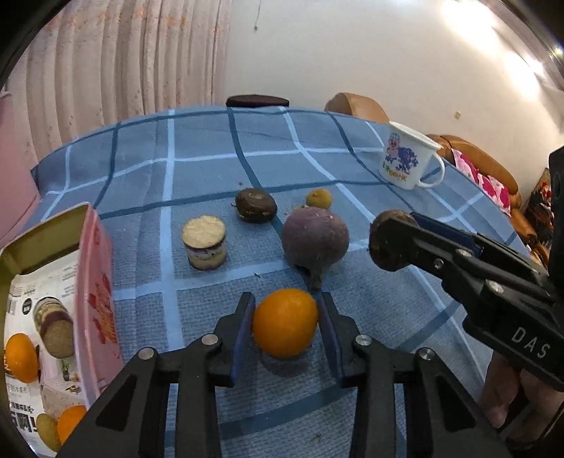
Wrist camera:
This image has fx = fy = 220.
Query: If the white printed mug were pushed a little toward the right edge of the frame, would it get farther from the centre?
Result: yes
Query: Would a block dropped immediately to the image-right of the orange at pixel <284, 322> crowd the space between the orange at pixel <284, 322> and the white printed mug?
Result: yes
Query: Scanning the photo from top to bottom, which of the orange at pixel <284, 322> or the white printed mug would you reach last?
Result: the orange
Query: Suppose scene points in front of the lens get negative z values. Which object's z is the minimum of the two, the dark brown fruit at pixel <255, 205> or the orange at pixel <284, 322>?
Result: the dark brown fruit
